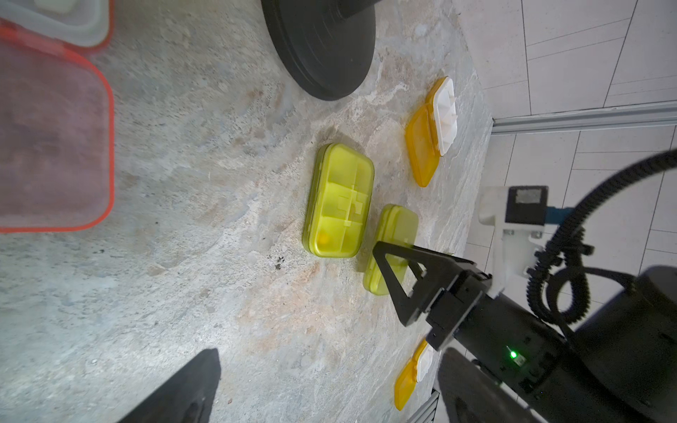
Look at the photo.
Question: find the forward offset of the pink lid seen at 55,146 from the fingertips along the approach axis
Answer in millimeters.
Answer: 43 mm.

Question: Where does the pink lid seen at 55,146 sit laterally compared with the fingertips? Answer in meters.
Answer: 0.118 m to the left.

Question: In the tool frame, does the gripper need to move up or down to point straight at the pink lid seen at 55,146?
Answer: Up.

